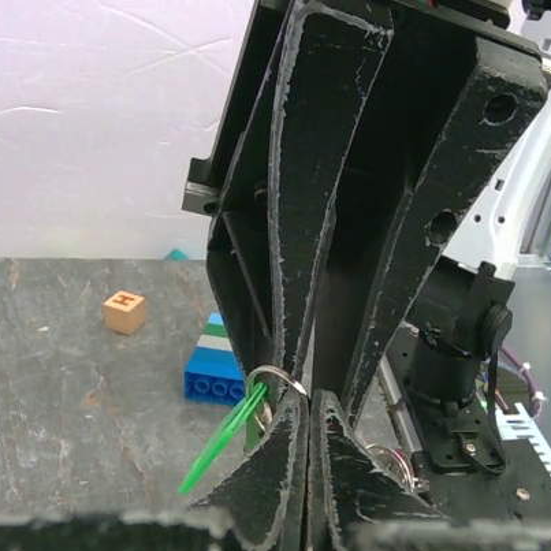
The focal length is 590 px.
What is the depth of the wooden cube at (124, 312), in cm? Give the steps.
Physical size: about 4.4 cm
Edge pixels: (103, 305), (146, 319)
Apparent size = sqrt((146 - 103)^2 + (319 - 305)^2) = 45 px
Distance = focal length * physical size / apparent size = 590 * 4.4 / 45 = 57.7 cm
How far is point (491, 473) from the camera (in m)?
0.49
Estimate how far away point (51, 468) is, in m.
0.45
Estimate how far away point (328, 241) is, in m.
0.15
